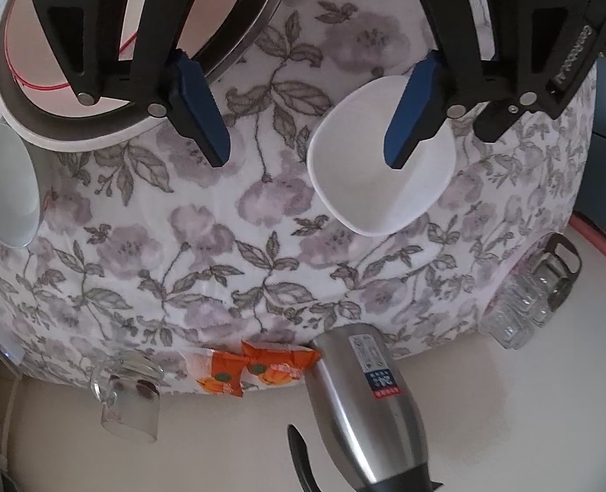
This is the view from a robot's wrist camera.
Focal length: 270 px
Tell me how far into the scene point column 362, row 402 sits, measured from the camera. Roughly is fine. 0.26 m.
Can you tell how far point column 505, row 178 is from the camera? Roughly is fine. 0.28 m.
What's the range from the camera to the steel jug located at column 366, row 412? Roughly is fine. 0.25 m.
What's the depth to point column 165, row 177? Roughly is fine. 0.20 m.
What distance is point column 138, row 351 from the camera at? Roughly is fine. 0.30 m.
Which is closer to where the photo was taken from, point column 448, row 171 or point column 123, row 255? Point column 448, row 171.
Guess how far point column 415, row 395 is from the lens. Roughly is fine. 0.40 m.
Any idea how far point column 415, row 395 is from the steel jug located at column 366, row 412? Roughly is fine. 0.22 m.
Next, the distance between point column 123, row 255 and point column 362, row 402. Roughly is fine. 0.30 m.
